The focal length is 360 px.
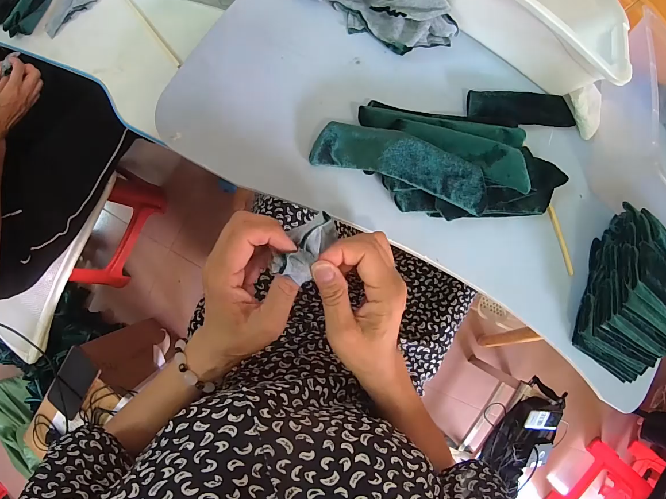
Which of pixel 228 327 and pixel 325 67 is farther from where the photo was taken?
pixel 325 67

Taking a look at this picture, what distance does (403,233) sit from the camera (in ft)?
1.114

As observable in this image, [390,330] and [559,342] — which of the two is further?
[559,342]

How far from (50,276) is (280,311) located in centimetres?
60.4

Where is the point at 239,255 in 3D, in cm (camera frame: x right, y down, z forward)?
(-6.5, 0.5, 24.4)

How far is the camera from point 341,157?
0.317 m

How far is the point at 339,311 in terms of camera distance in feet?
0.876

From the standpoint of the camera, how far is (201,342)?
27.9 centimetres

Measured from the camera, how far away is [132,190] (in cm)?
86.3

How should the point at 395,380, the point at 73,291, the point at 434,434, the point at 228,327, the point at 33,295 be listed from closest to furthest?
the point at 228,327 < the point at 395,380 < the point at 434,434 < the point at 33,295 < the point at 73,291

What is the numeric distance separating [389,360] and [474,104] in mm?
275

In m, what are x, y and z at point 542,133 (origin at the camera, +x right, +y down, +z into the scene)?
(0.260, -0.142, 0.363)

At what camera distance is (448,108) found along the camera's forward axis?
0.347m

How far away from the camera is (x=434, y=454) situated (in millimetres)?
334

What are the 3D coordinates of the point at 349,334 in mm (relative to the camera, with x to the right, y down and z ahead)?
(13, 64, 264)

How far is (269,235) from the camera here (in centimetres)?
24.9

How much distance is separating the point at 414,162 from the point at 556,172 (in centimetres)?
19.2

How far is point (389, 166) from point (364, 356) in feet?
0.527

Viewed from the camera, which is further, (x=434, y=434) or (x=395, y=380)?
(x=434, y=434)

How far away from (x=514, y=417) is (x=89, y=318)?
125.7 centimetres

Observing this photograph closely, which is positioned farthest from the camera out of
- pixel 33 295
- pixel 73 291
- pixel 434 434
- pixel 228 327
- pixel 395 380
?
pixel 73 291

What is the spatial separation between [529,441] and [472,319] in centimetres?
43.5

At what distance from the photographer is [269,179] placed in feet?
1.060
